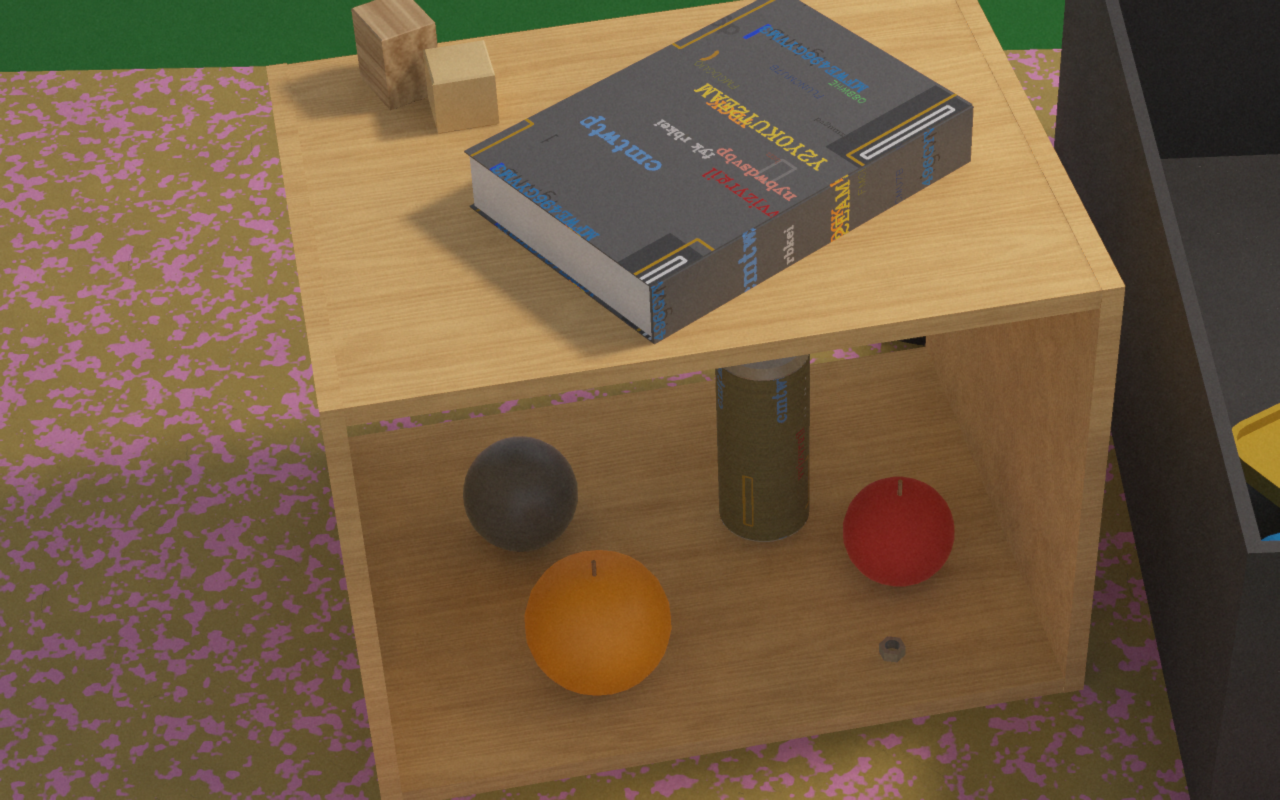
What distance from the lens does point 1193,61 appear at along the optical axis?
5.873 feet

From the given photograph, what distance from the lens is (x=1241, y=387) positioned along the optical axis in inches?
65.64

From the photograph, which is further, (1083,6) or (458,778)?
(1083,6)

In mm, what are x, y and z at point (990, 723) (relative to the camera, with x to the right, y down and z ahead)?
(192, 177, 1476)

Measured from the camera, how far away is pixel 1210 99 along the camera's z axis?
1811 mm

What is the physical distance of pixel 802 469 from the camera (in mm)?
1543

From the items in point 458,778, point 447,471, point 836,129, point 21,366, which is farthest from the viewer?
point 21,366

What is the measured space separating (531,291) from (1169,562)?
0.398 meters

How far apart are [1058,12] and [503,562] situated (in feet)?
6.030

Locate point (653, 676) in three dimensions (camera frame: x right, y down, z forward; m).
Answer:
(0.007, 0.153, 1.496)

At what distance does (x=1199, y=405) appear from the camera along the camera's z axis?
4.469ft

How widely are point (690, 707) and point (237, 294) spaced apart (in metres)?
0.483

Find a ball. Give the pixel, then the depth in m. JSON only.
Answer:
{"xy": [520, 494], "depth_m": 1.528}

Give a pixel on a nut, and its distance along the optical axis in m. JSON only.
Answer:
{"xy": [892, 644], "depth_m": 1.503}

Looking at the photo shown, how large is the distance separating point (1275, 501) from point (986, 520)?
0.168 m

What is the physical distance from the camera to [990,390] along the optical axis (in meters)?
1.548

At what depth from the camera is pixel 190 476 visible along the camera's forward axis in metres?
1.649

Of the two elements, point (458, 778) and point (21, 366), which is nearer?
point (458, 778)

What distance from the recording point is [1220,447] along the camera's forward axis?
51.69 inches
